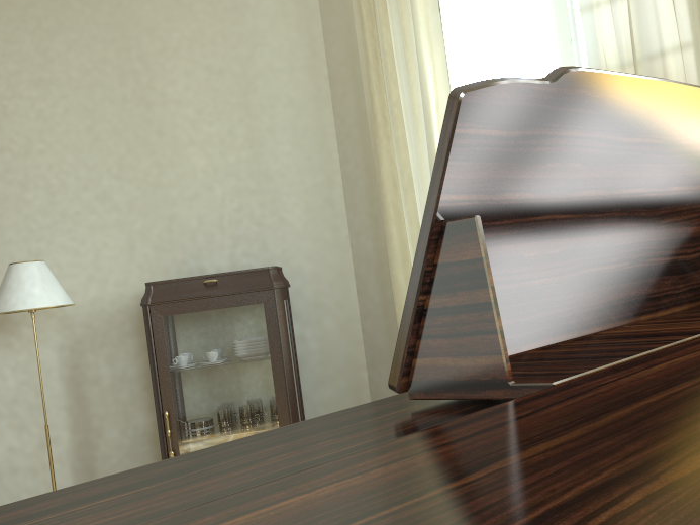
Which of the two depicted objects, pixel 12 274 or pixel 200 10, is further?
pixel 200 10

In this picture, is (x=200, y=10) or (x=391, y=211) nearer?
(x=391, y=211)

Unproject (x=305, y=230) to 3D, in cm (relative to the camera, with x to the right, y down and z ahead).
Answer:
(-23, -17, 472)

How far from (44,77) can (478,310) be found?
4474 mm

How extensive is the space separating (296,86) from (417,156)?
1.00 m

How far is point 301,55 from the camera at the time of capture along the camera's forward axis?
15.5ft

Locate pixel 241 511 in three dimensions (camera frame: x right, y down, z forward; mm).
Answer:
(-42, 97, 351)

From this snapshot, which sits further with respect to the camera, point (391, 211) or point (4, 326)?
point (4, 326)

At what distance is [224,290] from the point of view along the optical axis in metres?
4.17

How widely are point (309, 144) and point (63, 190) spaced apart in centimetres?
130

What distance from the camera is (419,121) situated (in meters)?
4.07

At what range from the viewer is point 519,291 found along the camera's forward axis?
0.86 m

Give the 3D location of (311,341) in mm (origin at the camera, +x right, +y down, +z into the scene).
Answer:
(-199, 415, 4708)

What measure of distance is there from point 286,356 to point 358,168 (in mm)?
1091

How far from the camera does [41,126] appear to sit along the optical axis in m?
4.73

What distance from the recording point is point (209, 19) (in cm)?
474

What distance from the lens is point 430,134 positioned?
13.0 ft

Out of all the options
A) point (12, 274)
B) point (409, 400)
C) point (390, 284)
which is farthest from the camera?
point (390, 284)

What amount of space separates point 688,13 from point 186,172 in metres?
2.62

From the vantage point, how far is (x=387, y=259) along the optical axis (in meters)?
4.54

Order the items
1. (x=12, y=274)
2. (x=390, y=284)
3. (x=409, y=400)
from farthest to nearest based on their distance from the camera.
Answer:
1. (x=390, y=284)
2. (x=12, y=274)
3. (x=409, y=400)

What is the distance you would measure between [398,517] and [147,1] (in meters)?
4.79

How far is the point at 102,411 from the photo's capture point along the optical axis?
470cm
